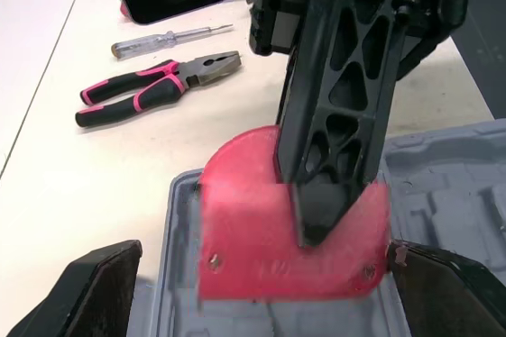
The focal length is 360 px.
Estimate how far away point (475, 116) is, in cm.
21.8
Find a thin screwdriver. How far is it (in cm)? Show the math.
Location: (155, 42)
Edges: (113, 52), (231, 25)
Size in the image = sqrt((231 - 113)^2 + (52 - 25)^2) = 121 px
Physical size ≈ 12.6 cm
Depth = focal length * physical size / size in the image = 360 * 12.6 / 121 = 37.5 cm
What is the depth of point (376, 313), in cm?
17.1
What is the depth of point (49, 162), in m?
0.32
